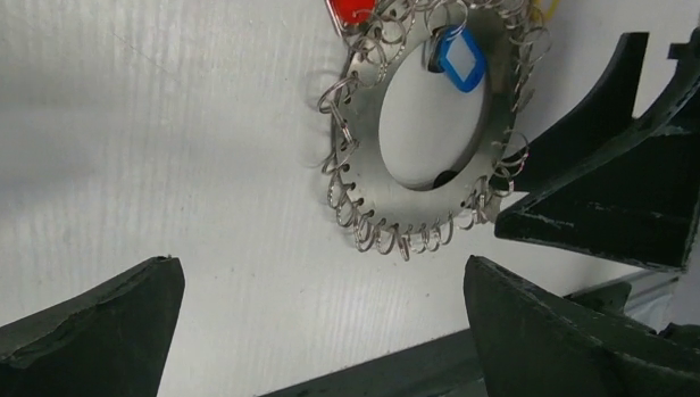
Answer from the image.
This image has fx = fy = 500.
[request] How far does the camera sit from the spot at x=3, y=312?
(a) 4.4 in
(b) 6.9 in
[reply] (b)
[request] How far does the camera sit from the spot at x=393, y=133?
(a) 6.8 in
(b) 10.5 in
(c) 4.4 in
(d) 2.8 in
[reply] (b)
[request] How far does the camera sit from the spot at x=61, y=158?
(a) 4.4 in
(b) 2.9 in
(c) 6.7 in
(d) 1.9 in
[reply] (c)
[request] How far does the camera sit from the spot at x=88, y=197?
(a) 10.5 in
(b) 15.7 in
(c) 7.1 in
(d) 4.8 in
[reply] (c)
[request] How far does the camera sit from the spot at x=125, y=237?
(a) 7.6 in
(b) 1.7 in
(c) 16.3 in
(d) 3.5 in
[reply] (a)
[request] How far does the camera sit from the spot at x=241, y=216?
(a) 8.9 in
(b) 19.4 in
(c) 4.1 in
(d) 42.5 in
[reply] (a)
